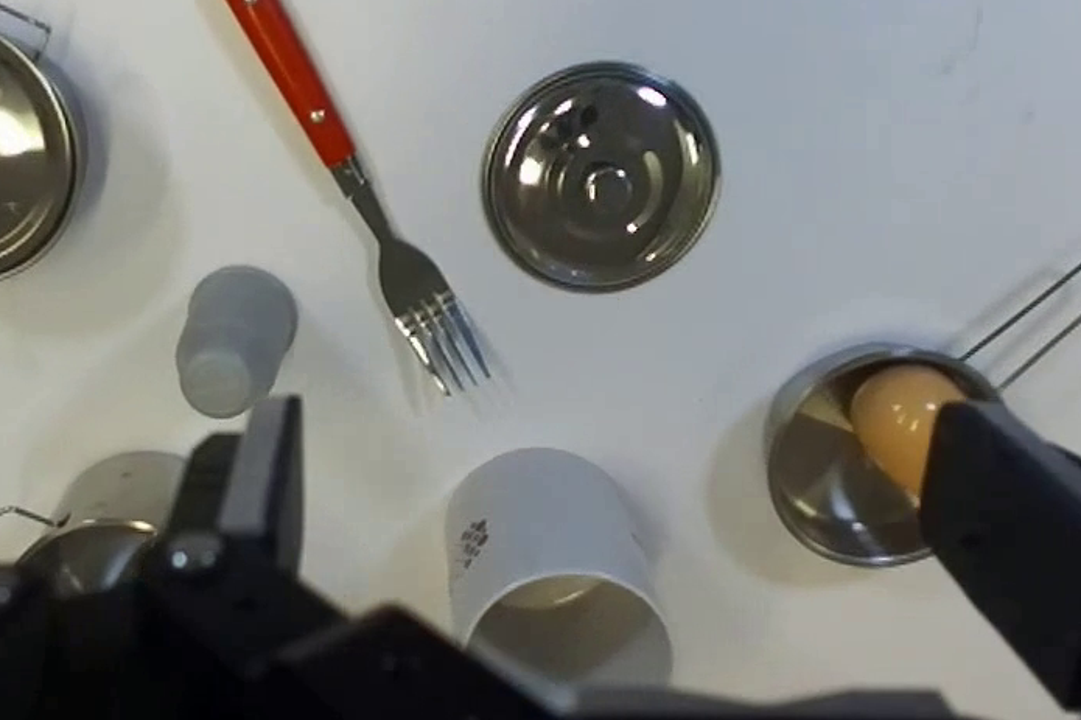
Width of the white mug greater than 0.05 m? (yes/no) Yes.
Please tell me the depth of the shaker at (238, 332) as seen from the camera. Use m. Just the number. 0.407
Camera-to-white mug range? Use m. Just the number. 0.466
